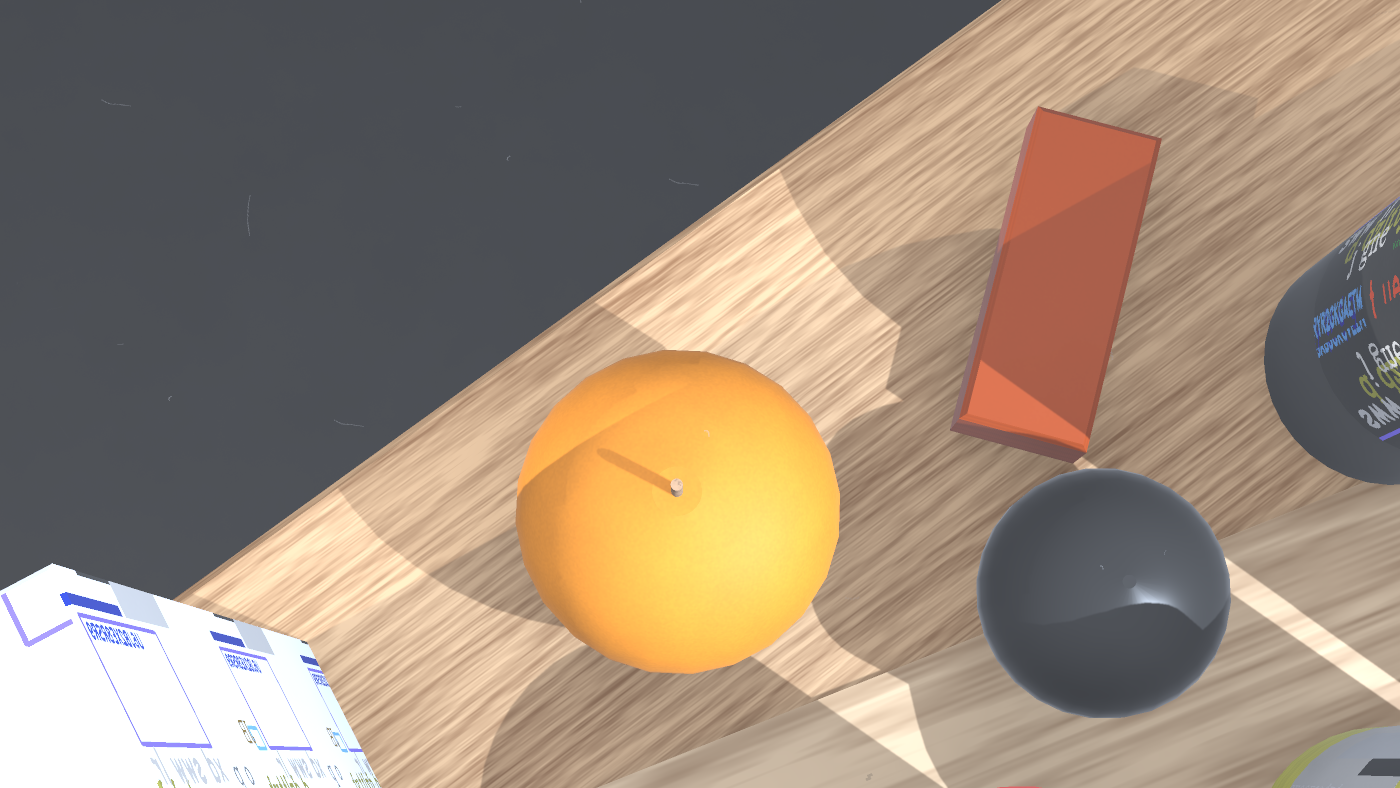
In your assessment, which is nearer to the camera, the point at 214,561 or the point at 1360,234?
the point at 1360,234

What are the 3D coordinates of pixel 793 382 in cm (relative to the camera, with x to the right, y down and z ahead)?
(2.3, -0.3, 48.8)

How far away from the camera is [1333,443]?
0.467 metres

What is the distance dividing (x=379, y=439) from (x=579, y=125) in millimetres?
245

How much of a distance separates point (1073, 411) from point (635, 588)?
4.71 inches

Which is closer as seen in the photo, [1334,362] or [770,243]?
[1334,362]

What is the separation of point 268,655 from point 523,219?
0.894 metres

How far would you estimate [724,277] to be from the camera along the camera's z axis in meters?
0.493

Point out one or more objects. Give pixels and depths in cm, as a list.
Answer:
- ball [1103, 593]: 42.2 cm

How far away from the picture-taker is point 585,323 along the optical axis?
491 millimetres

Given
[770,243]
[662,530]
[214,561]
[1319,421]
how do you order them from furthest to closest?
[214,561], [770,243], [1319,421], [662,530]

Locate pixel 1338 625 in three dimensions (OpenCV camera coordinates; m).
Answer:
(0.154, 0.056, 0.477)

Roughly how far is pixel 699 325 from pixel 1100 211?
10.2cm

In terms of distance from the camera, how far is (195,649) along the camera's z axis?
34.8 cm

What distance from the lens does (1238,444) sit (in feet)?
1.595

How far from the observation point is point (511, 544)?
0.481 meters

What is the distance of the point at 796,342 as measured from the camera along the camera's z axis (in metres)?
0.490

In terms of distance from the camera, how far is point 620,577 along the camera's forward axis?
41.7cm
